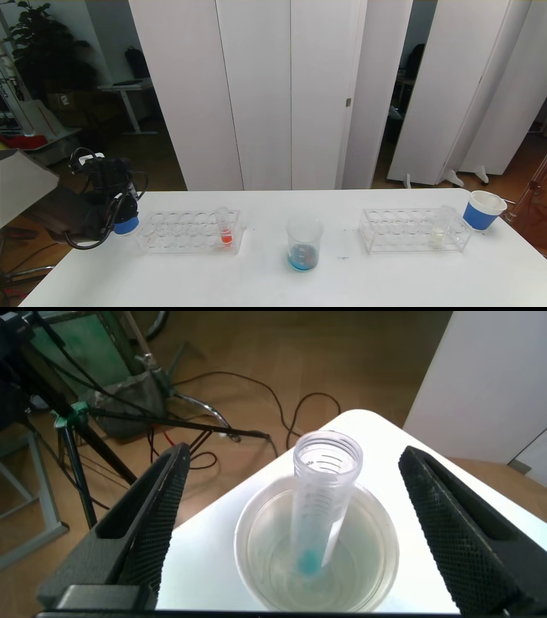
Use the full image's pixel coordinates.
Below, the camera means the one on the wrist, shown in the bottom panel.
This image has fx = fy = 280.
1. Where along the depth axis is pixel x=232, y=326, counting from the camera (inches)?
approximately 74.5 inches
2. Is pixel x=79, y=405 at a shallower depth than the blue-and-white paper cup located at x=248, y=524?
no
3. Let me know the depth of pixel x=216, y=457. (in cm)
approximately 122.6 centimetres
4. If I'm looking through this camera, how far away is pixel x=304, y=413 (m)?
approximately 1.347 metres
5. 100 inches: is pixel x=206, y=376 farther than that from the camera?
no
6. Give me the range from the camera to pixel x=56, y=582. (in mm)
approximately 63 millimetres
